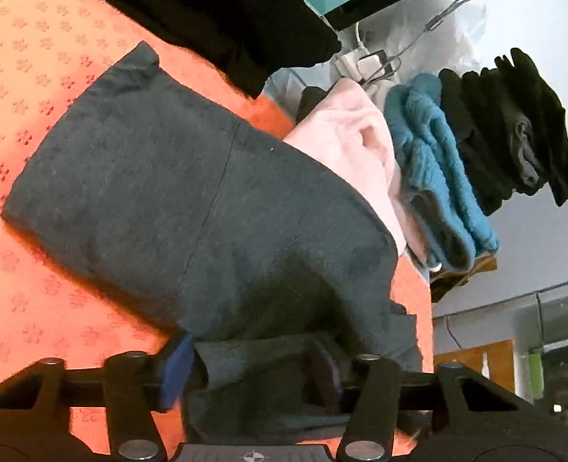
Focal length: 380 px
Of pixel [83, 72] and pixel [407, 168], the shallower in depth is pixel [83, 72].
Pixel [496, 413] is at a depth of 0.068 metres.
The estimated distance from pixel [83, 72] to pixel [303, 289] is 0.220 metres.
